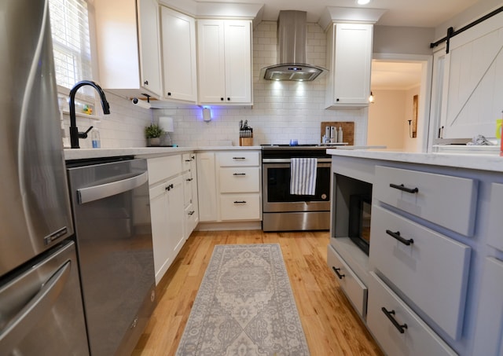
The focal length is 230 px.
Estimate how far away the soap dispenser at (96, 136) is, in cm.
174.6
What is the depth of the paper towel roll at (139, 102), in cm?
224.0
